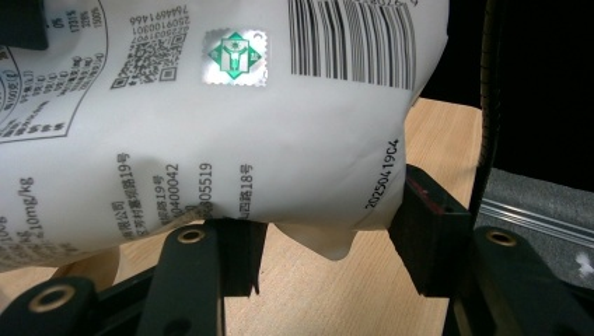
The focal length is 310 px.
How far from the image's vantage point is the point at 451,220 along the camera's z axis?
0.226 feet

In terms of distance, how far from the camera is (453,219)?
69 mm

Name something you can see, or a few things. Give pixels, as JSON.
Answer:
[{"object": "pouch", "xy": [245, 105]}]
